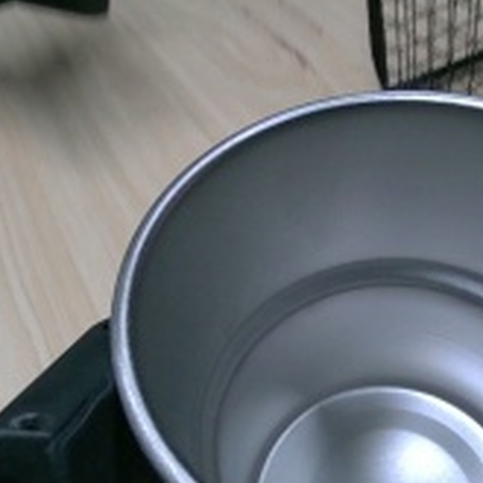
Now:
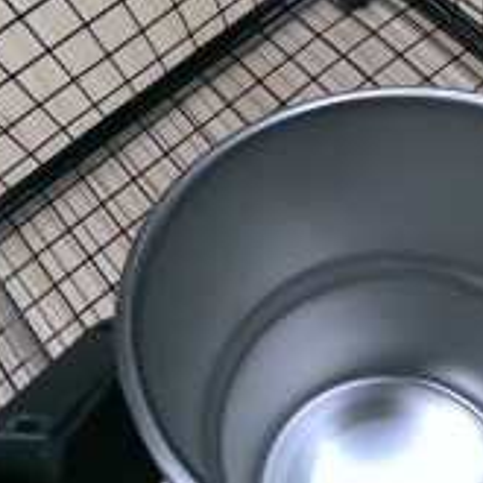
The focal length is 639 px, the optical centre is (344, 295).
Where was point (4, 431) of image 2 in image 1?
on the gripper
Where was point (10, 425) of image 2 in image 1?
on the gripper
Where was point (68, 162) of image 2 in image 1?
out of view
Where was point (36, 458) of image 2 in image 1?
on the gripper
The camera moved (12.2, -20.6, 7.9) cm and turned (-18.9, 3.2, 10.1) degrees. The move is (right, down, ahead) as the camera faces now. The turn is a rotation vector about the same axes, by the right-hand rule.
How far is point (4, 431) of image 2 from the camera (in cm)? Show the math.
Same point in image 1: it moves with the camera, so can't triangulate
Depth by eye ~ 6.0 cm
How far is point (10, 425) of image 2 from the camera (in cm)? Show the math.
Same point in image 1: it moves with the camera, so can't triangulate
Depth by eye ~ 6.1 cm
